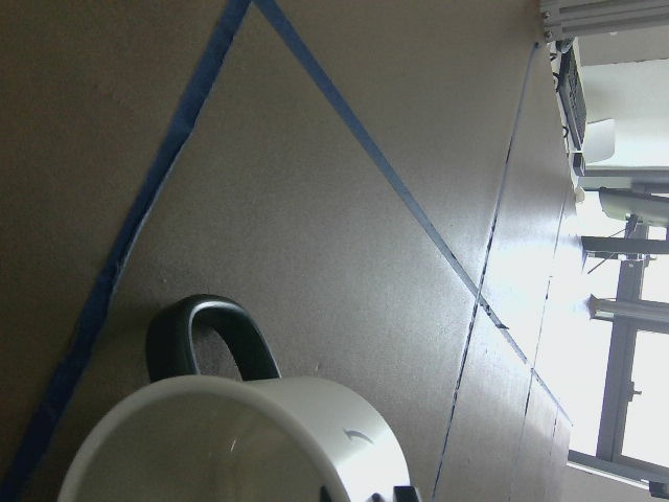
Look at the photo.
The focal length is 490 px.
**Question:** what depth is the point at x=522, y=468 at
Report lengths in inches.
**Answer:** about 33.2 inches

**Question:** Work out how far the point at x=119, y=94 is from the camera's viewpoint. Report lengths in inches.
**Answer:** about 6.4 inches

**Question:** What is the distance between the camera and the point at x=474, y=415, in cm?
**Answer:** about 55.0 centimeters

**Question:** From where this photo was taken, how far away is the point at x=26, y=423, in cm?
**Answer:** about 14.6 centimeters

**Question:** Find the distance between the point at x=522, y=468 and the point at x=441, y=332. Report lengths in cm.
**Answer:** about 55.4 centimeters

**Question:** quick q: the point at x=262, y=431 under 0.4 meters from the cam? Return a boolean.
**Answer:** true

